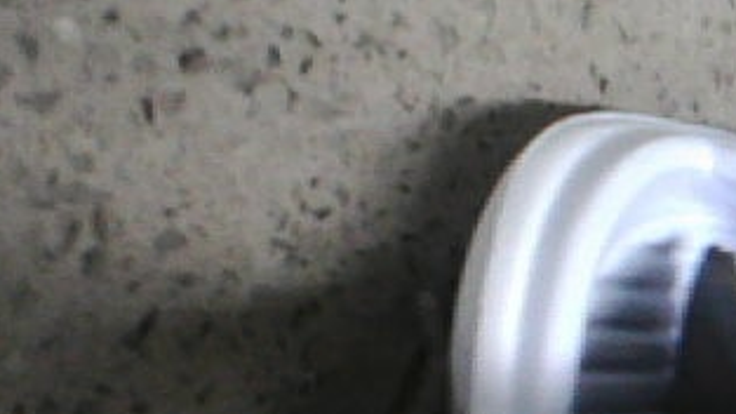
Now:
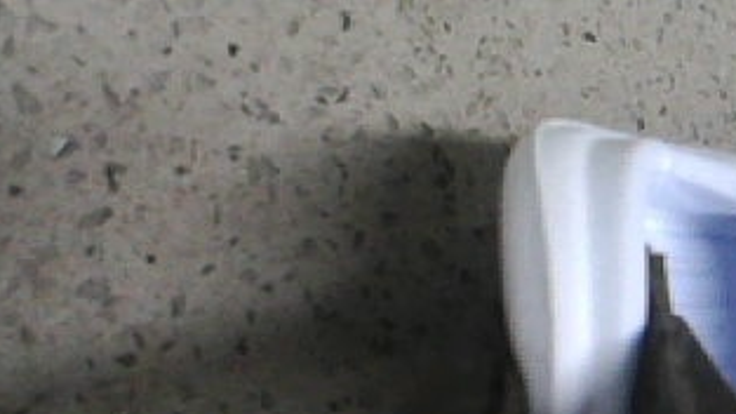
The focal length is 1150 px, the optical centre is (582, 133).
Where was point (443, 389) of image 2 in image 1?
on the gripper
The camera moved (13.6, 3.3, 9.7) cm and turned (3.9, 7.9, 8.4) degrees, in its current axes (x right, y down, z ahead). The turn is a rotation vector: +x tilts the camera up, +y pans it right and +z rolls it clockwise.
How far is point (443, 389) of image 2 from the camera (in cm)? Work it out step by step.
Match in image 1: it moves with the camera, so can't triangulate
Depth ≈ 10.4 cm
